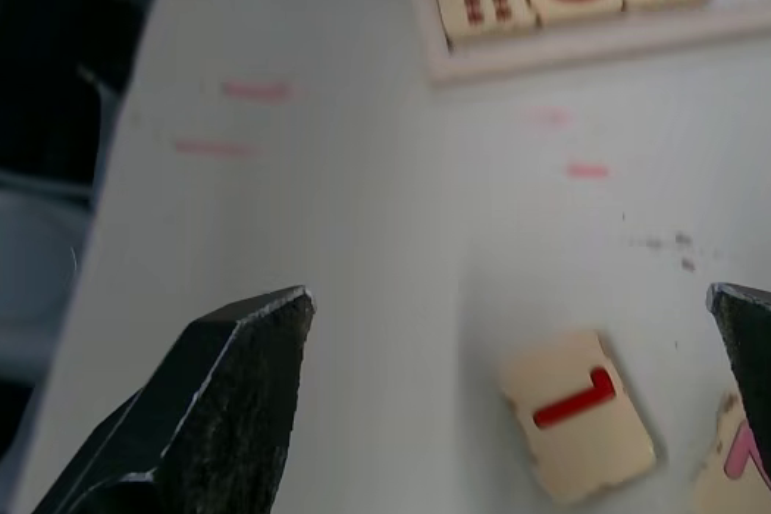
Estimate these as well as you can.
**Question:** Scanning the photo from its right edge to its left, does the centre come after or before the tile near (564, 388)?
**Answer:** after

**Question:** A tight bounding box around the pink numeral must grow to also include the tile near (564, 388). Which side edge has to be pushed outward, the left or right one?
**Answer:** left

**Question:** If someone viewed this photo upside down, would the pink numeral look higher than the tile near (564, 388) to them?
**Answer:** yes

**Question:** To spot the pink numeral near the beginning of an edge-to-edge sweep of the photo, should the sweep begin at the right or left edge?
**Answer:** right

